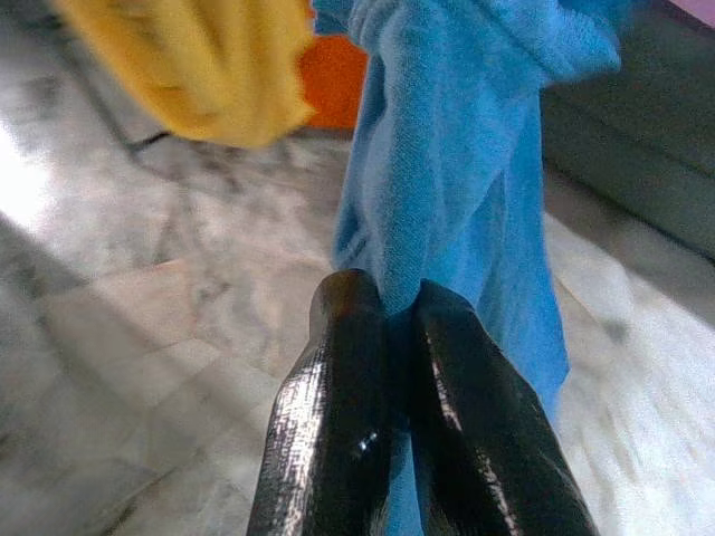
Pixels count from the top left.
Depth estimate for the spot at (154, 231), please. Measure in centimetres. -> 99.5 centimetres
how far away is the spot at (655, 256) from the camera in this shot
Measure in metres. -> 0.942 metres
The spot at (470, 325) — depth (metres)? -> 0.070 metres
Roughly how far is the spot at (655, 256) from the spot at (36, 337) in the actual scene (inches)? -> 49.9 inches
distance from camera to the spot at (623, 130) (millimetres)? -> 812 millimetres
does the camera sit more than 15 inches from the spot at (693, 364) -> yep
